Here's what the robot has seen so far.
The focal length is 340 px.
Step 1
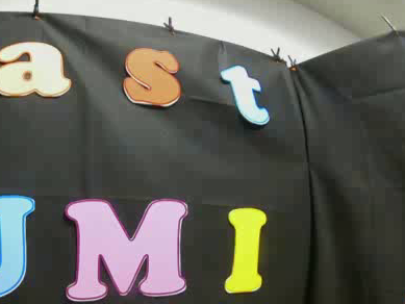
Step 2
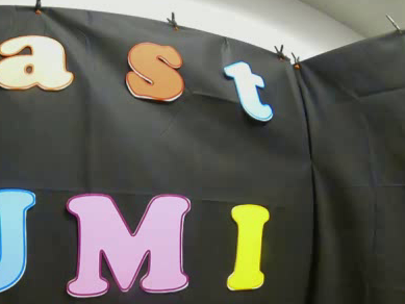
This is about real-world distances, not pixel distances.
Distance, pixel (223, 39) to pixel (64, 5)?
62.9 cm.
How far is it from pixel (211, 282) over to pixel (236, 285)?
10.0 cm.
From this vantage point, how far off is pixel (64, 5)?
107.3 cm.
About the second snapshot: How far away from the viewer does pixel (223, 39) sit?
134.8 cm.
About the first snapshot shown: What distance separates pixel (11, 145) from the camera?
81.1 cm.
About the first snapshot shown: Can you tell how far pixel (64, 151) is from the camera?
87.8 cm.
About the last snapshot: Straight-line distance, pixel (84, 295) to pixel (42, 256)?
17.0 cm.
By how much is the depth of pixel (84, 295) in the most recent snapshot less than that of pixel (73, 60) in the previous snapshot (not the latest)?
25.5 cm.
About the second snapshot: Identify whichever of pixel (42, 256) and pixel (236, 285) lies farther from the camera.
Pixel (236, 285).
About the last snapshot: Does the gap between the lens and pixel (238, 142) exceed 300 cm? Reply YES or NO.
NO.
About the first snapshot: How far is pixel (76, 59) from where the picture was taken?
101.8 cm.
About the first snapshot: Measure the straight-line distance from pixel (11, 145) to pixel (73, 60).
39.4 cm.
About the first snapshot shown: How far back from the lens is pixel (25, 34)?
96.9 cm.
